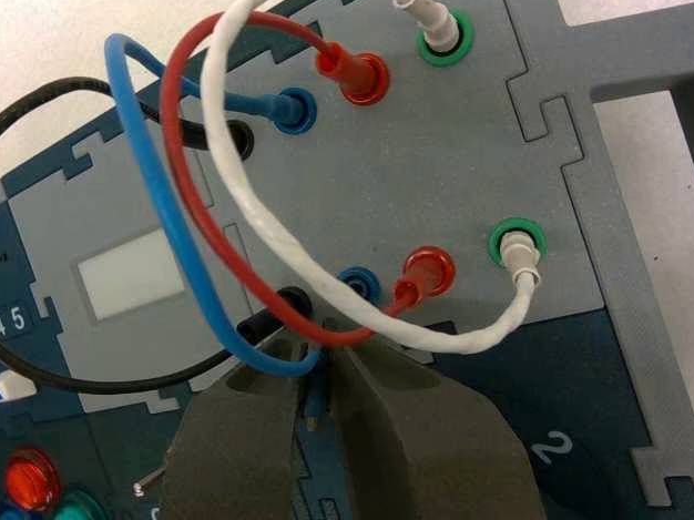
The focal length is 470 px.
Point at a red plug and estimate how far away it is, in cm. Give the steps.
Location: (429, 271)
Edge pixels: (403, 267), (447, 288)
Apparent span = √((447 - 403)² + (288 - 267)²) = 49 px
Real span ≈ 1.3 cm
Depth = focal length × real span / apparent span = 470 × 1.3 / 49 = 12.5 cm
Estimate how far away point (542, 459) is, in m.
0.13
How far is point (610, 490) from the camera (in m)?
0.12
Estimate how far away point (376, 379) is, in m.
0.09
